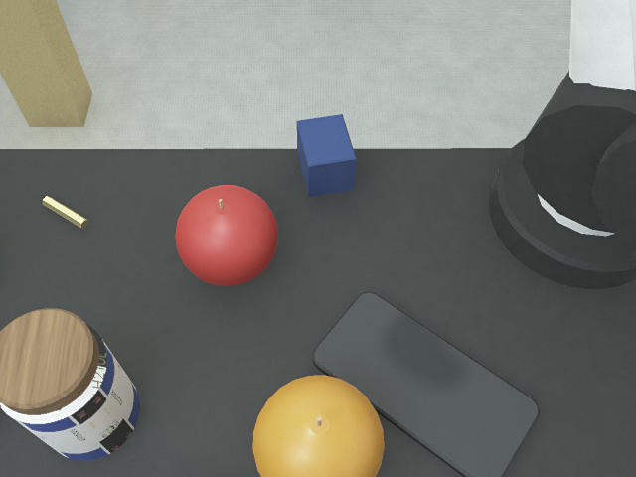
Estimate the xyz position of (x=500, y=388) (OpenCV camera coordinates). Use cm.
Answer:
(12.8, 10.5, 44.0)

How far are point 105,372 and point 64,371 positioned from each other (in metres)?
0.027

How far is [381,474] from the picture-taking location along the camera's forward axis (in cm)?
41.6

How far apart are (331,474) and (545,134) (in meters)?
0.250

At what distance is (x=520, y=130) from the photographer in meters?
1.846

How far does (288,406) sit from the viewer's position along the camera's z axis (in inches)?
14.51

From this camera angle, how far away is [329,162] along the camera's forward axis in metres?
0.504

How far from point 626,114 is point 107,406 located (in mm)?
349

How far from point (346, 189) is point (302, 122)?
0.068 metres

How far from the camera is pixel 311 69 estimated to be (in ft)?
6.486

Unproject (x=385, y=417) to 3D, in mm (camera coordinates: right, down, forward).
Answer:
(46, 124, 433)

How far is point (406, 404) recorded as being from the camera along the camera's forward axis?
433mm

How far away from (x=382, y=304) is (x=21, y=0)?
1.381 m

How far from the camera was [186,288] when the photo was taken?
0.489 m

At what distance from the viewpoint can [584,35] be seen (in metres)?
0.371

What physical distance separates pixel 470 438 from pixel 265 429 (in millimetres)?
145

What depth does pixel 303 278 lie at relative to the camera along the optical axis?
49.5 cm

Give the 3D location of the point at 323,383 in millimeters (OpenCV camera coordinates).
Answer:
(3, 88, 381)
